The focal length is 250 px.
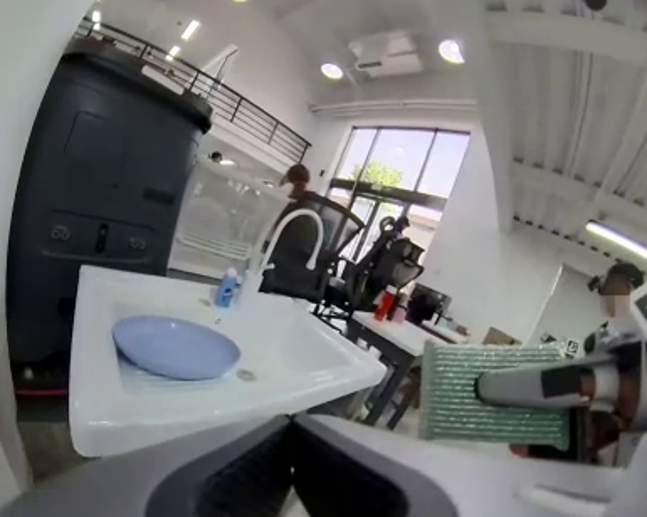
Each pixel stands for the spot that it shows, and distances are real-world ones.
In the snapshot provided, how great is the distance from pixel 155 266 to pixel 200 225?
13.80 inches

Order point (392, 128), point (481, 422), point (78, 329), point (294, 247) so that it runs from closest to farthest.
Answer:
point (481, 422)
point (78, 329)
point (294, 247)
point (392, 128)

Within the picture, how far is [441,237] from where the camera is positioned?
470.7 centimetres

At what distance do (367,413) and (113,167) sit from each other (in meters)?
1.588

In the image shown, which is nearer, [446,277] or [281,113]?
[446,277]

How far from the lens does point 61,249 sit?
0.454 m

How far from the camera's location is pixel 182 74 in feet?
14.470

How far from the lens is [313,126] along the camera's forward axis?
269.00 inches

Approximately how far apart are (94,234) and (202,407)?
0.587 metres

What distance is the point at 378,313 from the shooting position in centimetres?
143.5

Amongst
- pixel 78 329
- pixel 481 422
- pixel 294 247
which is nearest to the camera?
pixel 481 422

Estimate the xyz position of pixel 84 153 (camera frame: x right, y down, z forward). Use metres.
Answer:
(-0.572, -0.283, 0.452)

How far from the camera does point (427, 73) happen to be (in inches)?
189.08

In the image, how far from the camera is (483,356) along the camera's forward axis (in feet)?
0.603

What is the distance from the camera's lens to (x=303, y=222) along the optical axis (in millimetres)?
1349

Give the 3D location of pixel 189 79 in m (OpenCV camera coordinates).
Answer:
(-2.774, -4.005, 4.544)

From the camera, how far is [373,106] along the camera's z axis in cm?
560.5

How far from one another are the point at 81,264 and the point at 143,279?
0.687 ft

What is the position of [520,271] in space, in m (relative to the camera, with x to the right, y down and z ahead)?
(3.372, 0.126, 3.830)

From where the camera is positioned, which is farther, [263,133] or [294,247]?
[263,133]

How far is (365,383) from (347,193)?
19.842 feet

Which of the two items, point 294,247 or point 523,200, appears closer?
point 294,247

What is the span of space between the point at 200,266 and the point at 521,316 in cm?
475.0
